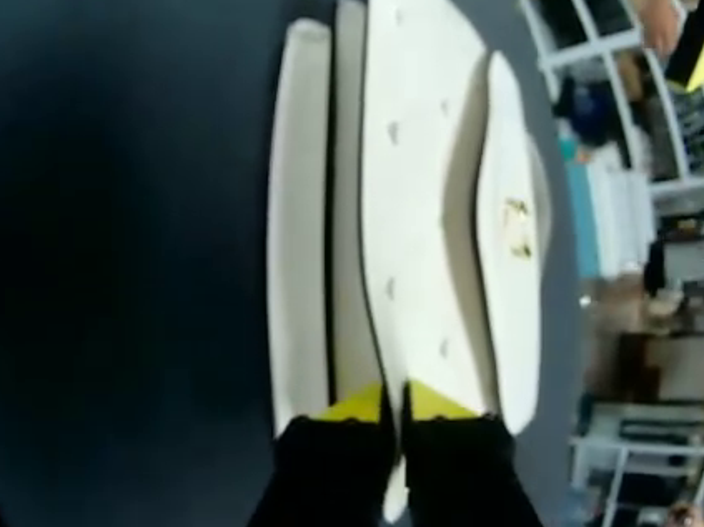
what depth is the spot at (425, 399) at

9.3 cm.

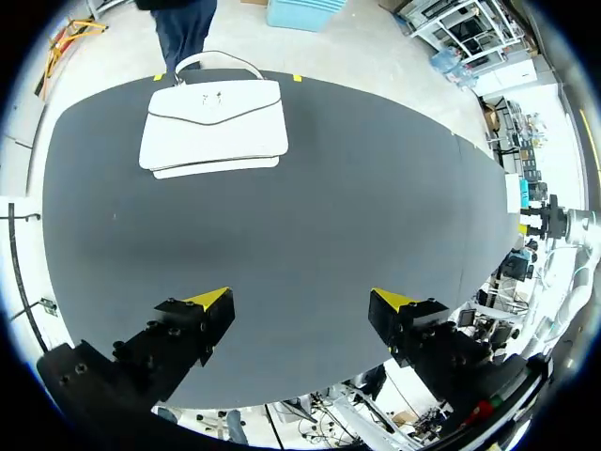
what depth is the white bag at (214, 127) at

21.3 cm.

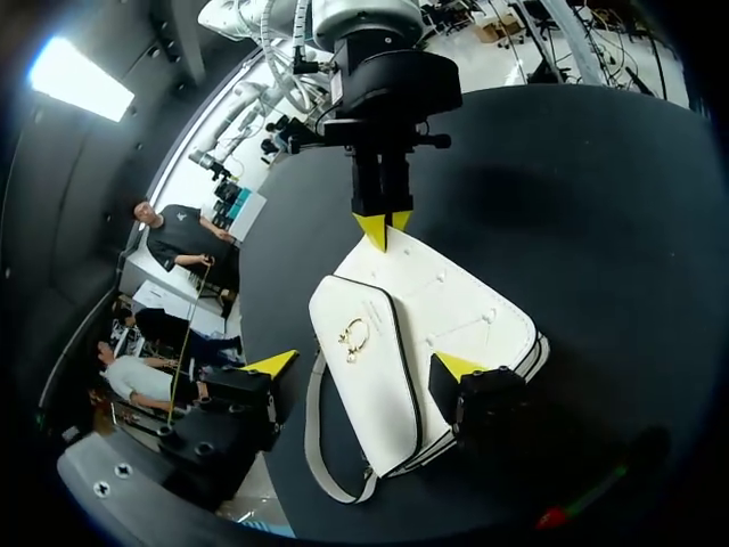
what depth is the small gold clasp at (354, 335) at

18.8 cm.

